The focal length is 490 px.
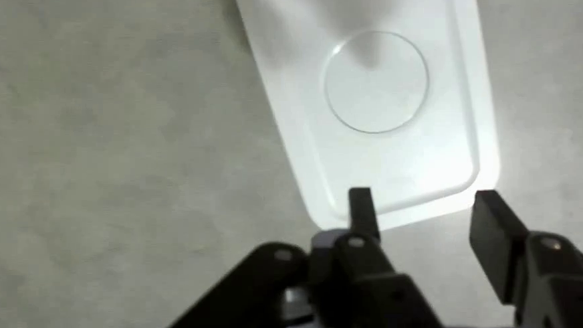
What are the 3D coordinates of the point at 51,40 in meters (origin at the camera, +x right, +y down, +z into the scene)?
(-0.190, -0.099, 0.415)

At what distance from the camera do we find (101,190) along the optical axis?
46.4cm

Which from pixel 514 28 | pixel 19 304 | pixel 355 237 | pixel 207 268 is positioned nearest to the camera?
pixel 355 237

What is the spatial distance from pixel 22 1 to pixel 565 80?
43.9 cm

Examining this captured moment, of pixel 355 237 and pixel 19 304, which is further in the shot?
pixel 19 304

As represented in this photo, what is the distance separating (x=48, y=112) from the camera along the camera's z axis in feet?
1.442

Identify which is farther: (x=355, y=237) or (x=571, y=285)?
(x=355, y=237)

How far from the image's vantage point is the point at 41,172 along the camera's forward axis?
0.462 m

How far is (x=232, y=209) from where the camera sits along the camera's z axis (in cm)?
46.0

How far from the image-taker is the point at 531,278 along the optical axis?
0.376 feet

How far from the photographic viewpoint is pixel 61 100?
1.424 ft

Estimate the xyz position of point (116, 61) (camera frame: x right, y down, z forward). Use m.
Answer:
(-0.141, -0.083, 0.416)

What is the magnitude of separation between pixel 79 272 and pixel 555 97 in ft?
1.536

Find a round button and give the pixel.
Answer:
[376, 82]

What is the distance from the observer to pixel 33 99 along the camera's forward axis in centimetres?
43.6

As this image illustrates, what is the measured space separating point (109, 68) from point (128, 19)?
1.76 inches

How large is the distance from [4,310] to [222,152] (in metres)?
0.289

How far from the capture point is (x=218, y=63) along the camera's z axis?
1.343 feet
